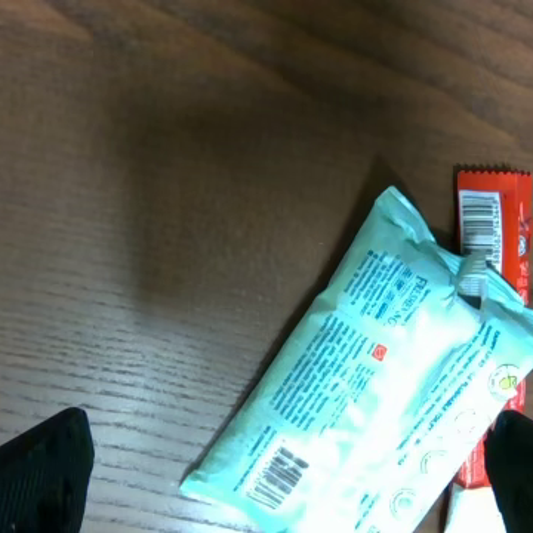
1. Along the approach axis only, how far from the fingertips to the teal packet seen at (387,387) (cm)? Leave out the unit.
5.8
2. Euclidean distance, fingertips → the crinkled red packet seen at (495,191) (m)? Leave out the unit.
0.135
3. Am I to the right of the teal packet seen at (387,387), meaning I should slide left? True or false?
False.
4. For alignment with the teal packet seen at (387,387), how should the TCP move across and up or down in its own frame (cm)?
3.5 right; 3.6 down
